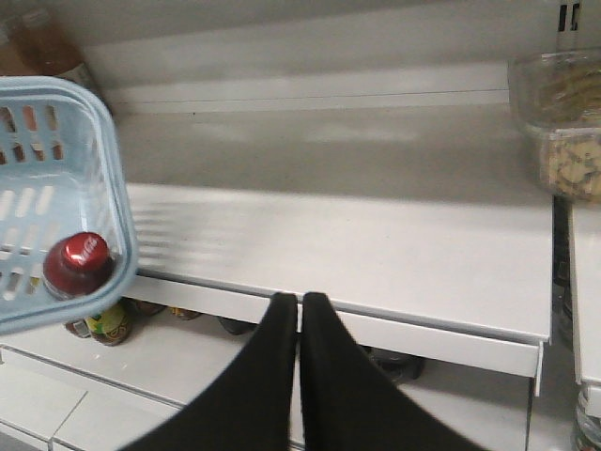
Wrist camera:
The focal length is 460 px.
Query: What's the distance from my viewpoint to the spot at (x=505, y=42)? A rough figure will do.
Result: The camera's distance to the spot at (x=505, y=42) comes out to 555 millimetres.
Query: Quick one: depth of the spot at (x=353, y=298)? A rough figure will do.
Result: Relative to the camera, the spot at (x=353, y=298) sits at a depth of 381 millimetres.
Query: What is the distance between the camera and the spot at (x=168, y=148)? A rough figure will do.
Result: The spot at (x=168, y=148) lies at roughly 690 millimetres from the camera.
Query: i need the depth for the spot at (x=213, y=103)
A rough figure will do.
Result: The z-distance from the camera to the spot at (x=213, y=103) is 775 millimetres.
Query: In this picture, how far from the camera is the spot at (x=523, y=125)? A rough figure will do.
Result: The depth at the spot at (x=523, y=125) is 408 millimetres.
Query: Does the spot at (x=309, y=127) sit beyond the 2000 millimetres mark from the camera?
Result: No
